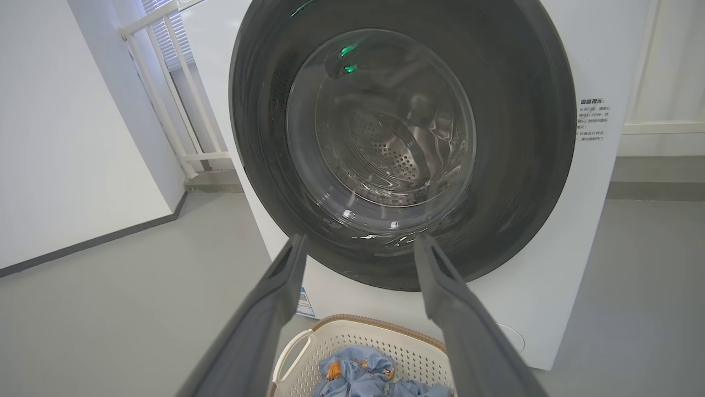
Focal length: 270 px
Q: What's the camera depth reading for the spot at column 61, row 25 (cm)? Answer in JSON.
A: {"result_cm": 95.5}
Q: I'd like the distance from the camera to the spot at column 603, row 251. [cm] Answer in JSON.
A: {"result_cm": 68.9}
Q: Identify whichever of the spot at column 602, row 312 and the spot at column 363, row 91 lies farther from the camera. Answer in JSON.
A: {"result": "spot at column 602, row 312"}
Q: Work out how far the spot at column 308, row 17 is from the camera's viewpoint. [cm] Answer in JSON.
A: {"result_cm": 31.3}
Q: Compute the depth of the spot at column 397, row 110 in camera coordinates. [cm] Answer in JSON.
A: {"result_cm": 36.7}
Q: So how far away from us is the spot at column 137, row 118 in this picture (cm)? Answer in JSON.
A: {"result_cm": 129.0}
Q: distance from the spot at column 61, row 25 to the spot at column 137, row 118 (cm)? Answer in JSON.
A: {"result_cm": 43.5}
